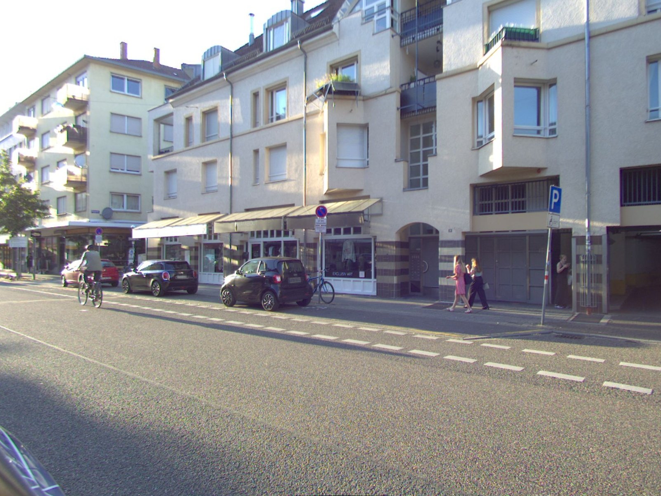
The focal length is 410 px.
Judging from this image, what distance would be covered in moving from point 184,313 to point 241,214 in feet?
31.2

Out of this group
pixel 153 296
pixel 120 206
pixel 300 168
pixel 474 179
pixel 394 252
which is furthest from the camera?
pixel 120 206

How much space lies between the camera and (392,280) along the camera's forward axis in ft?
48.8

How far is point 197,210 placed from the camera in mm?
22810

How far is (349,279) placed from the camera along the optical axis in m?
16.4

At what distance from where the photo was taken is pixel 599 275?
10766 mm

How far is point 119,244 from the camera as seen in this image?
38.6m

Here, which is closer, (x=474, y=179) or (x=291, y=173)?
(x=474, y=179)

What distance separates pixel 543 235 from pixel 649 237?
9.59 meters

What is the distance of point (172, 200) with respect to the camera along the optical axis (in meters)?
24.5

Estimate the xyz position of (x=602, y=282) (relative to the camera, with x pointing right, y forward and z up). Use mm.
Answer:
(7231, 10708, -887)

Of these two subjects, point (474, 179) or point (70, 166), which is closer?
point (474, 179)

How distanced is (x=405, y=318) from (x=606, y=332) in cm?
447

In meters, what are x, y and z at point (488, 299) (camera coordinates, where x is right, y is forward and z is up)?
(4.63, 11.87, -1.47)

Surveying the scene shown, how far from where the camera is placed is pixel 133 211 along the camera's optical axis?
34.2 m

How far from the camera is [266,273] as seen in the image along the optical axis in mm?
12076

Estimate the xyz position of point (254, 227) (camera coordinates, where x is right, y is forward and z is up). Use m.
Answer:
(-3.19, 17.58, 0.86)

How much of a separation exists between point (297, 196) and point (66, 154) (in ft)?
90.0

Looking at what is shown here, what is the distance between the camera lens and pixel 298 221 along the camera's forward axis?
52.6 feet

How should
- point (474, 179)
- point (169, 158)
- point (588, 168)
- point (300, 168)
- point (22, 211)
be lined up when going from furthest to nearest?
1. point (22, 211)
2. point (169, 158)
3. point (300, 168)
4. point (474, 179)
5. point (588, 168)

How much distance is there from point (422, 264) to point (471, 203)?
3376 millimetres

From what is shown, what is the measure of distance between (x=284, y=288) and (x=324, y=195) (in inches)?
231

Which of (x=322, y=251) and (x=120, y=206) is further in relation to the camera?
(x=120, y=206)
